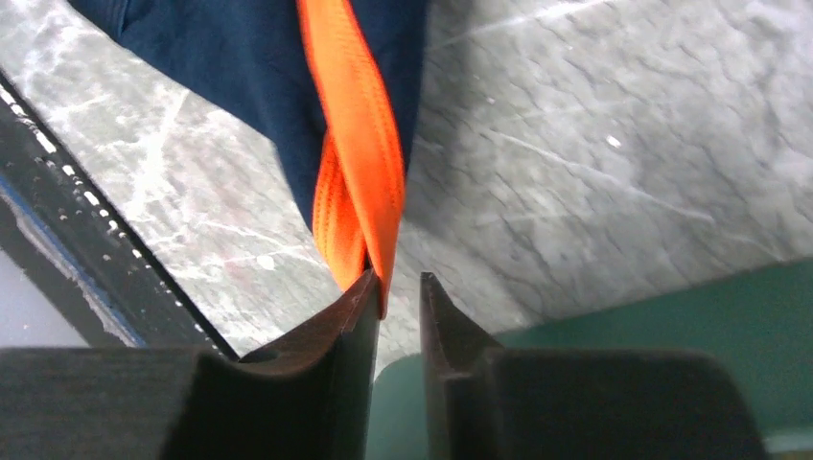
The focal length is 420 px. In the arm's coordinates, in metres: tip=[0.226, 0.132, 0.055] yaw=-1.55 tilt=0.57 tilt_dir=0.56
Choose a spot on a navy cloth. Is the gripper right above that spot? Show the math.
Navy cloth: pixel (221, 45)
Where the gripper would land: (435, 231)
Error right in the picture ~ -0.098 m
Error up in the picture ~ 0.080 m
Picture right, in the arm's axes = (cos(yaw), sin(yaw)) = (cos(-1.55), sin(-1.55)) = (0.021, -1.000)
Picture up, in the arm's axes = (-sin(yaw), cos(yaw)) = (1.000, 0.021)
Move = error right * picture right + error up * picture up = -0.098 * (0.021, -1.000) + 0.080 * (1.000, 0.021) = (0.078, 0.100) m
Target = tip + move = (0.226, 0.132) + (0.078, 0.100) = (0.304, 0.232) m
Distance to move = sqrt(0.078**2 + 0.100**2) = 0.127 m
Lined up (within 0.02 m)? 0.127 >= 0.02, so no
